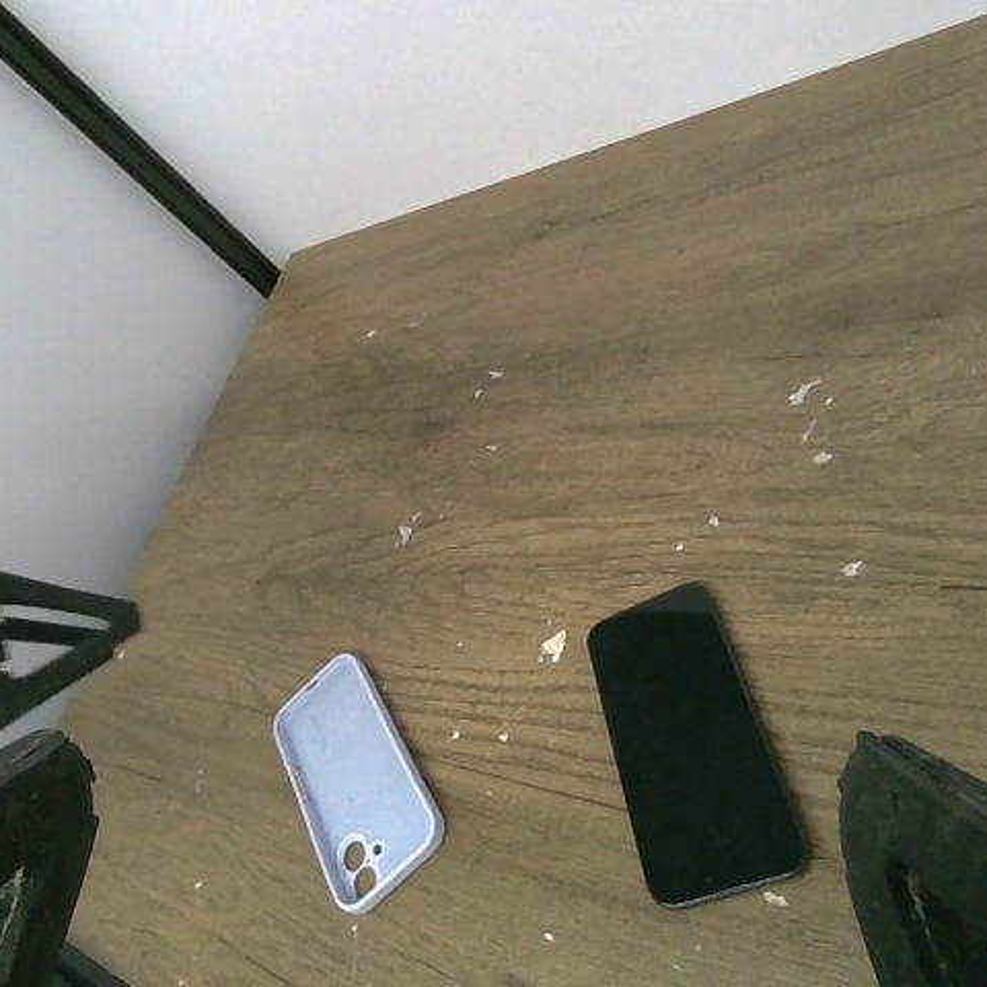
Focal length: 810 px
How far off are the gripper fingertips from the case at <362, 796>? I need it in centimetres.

41.1 cm.

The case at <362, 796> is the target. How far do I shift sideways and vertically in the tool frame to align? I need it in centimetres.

Left by 5.9 cm / down by 29.3 cm.

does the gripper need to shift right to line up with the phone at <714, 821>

Yes.

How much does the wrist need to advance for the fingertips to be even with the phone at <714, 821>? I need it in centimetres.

18.5 cm.

